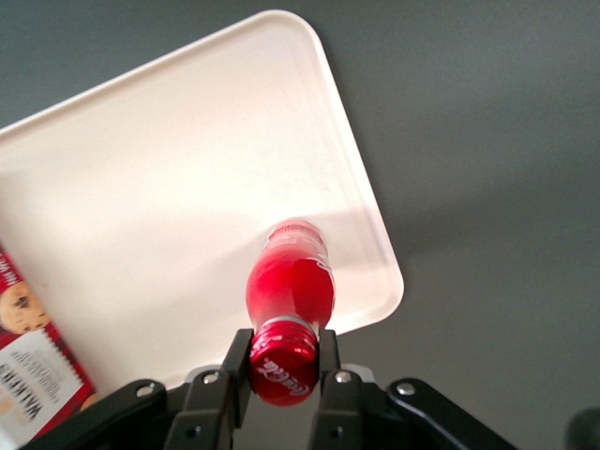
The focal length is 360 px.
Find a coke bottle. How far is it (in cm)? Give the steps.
Position in the image: (289, 287)
Edges: (249, 315), (332, 310)
Span in pixels = √((332 - 249)² + (315 - 310)²) = 83 px
True span ≈ 4.1 cm
Depth = focal length × true span / span in pixels = 360 × 4.1 / 83 = 17.8 cm
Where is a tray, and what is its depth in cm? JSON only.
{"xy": [141, 187], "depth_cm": 29.7}
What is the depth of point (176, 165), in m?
0.292
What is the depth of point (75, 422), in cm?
9.2
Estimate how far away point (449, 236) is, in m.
0.304
